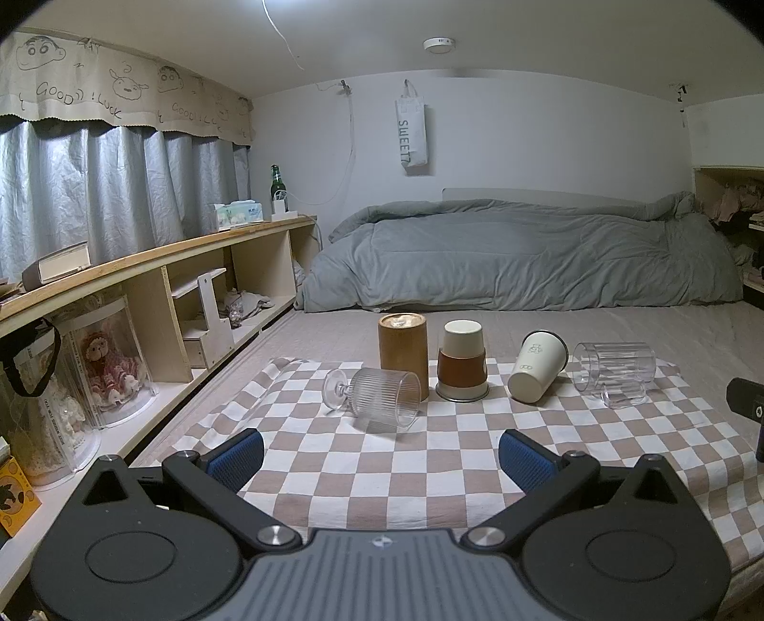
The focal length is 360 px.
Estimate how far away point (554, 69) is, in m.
1.06
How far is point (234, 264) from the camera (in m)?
1.28
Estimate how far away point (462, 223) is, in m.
1.28
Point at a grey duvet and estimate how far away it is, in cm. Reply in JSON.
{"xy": [492, 255], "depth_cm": 116.0}
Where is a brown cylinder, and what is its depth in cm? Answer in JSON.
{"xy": [401, 330], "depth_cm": 48.0}
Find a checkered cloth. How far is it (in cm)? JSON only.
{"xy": [330, 473], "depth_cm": 39.2}
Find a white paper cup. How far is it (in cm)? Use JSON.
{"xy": [542, 358], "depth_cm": 48.4}
